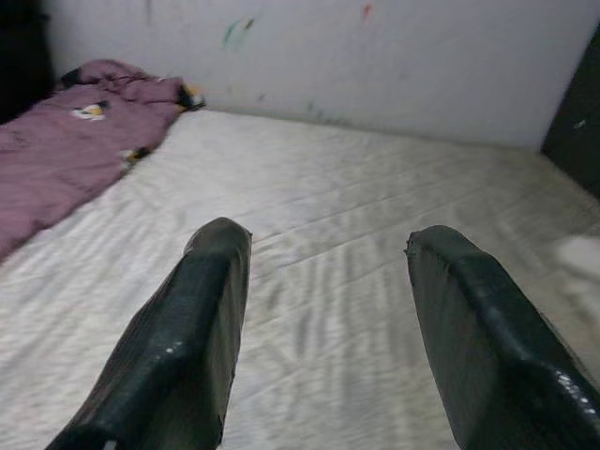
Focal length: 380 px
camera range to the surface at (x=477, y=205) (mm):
972
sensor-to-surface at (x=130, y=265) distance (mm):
663
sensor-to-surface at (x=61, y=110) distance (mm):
1132
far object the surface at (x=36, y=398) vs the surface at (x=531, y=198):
surface at (x=531, y=198)
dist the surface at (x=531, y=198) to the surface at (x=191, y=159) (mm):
934
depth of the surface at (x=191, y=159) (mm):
1041
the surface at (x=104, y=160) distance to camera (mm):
939
